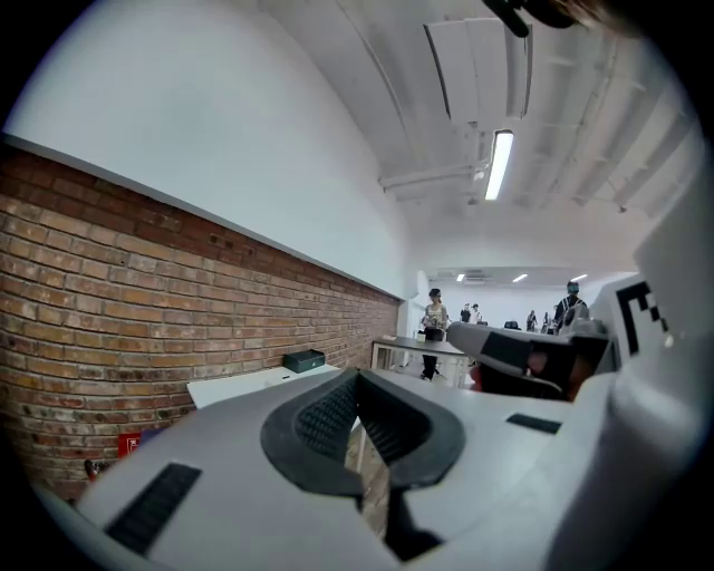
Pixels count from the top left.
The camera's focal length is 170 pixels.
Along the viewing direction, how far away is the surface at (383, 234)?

around 211.8 cm

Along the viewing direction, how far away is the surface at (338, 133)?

around 117.9 cm

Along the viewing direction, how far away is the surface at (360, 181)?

around 155.7 cm

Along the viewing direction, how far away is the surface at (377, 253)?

around 193.1 cm

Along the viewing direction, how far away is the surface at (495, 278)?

around 440.9 cm

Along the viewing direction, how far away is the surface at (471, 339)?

around 11.4 cm

